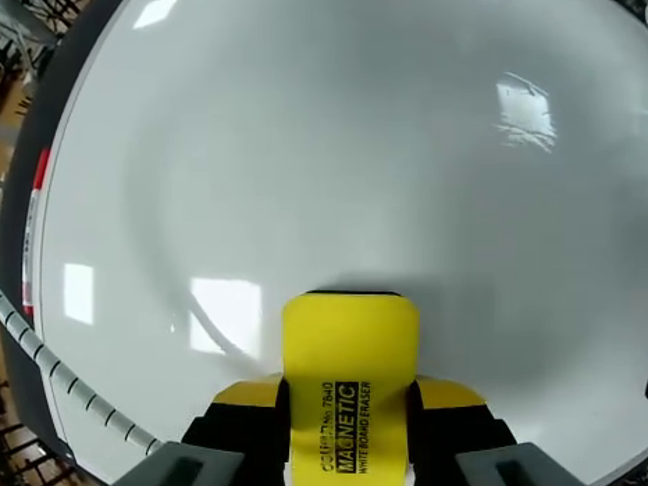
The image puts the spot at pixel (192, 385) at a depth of 13.3 cm.
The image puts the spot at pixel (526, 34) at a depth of 13.8 cm.
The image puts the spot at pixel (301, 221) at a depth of 13.7 cm.
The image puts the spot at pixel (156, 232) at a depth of 14.4 cm.
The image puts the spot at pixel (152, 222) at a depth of 14.5 cm.
